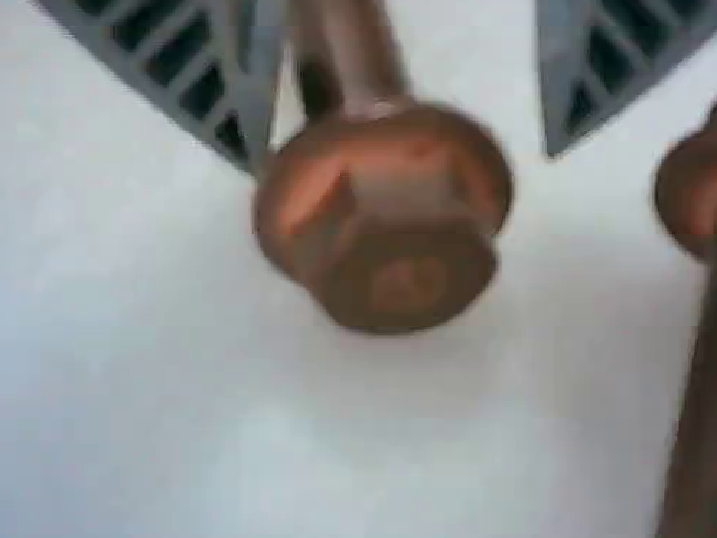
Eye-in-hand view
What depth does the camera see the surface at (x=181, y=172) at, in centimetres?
13.6 cm
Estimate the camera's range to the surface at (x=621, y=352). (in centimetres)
15.6 cm
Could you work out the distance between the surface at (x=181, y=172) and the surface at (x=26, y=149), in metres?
0.033 m
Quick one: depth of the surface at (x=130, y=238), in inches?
5.7 in
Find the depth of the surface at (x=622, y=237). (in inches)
5.5 in
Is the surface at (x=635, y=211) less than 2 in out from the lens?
No
